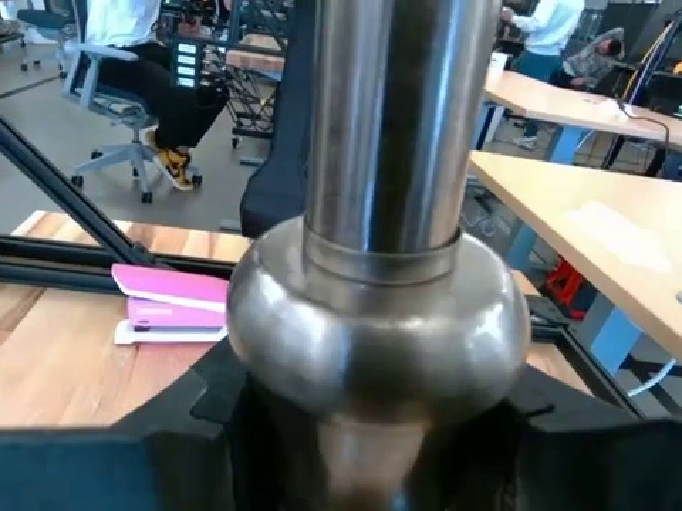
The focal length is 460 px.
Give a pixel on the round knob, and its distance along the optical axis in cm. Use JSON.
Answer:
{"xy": [375, 320], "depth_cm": 6.2}

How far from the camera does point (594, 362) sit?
557 mm

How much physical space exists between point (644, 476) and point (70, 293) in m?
0.557

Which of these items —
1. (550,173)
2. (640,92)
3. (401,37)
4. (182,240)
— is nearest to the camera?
(401,37)

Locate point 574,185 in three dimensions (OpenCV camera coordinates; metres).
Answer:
(0.497, -0.151, 1.035)

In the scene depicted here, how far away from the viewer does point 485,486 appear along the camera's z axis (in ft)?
0.238

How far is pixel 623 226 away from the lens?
0.769m

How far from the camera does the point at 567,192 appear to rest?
98.0 centimetres

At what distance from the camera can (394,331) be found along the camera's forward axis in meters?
0.062

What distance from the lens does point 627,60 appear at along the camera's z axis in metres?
3.450

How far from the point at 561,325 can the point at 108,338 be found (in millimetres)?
538

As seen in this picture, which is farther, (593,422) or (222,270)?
(222,270)

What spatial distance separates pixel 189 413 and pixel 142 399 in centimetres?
38.5

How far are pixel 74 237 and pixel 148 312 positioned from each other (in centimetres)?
23.1

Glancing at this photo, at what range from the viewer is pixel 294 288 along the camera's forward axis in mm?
66

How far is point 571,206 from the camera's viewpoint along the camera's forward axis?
896 mm

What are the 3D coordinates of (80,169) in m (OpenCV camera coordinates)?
(-1.353, -0.446, 2.253)

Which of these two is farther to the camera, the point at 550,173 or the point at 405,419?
the point at 550,173
